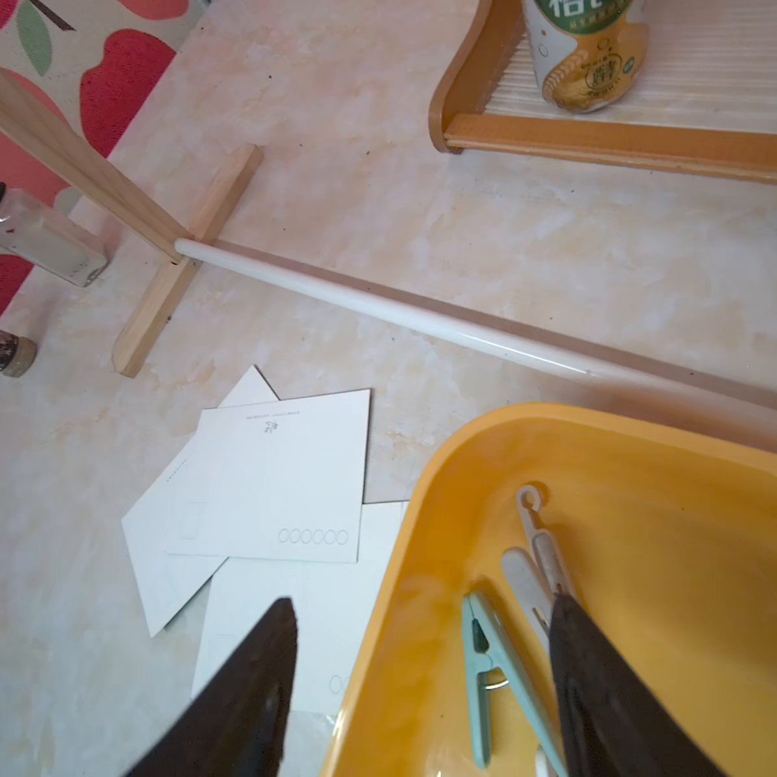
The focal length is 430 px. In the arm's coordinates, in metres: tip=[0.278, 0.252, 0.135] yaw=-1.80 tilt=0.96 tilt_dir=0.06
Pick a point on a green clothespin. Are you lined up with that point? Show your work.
Green clothespin: pixel (486, 643)
Going straight down, the gripper lands at: (518, 610)
Offset right in the image: about -0.015 m
Offset up in the image: about -0.013 m
Image right, in the arm's axes = (cos(yaw), sin(yaw)) = (cos(-1.80), sin(-1.80)) = (-0.227, -0.974)
Image up, in the arm's axes = (-sin(yaw), cos(yaw)) = (0.974, -0.227)
Move = offset right * image right + offset up * image up = -0.015 * (-0.227, -0.974) + (-0.013) * (0.974, -0.227) = (-0.009, 0.018) m
Target = tip + move = (0.278, 0.252) + (-0.009, 0.018) = (0.269, 0.270) m
Length of the move = sqrt((-0.009)^2 + 0.018^2) = 0.02012 m
Lined up (within 0.02 m)? 0.02012 >= 0.02, so no
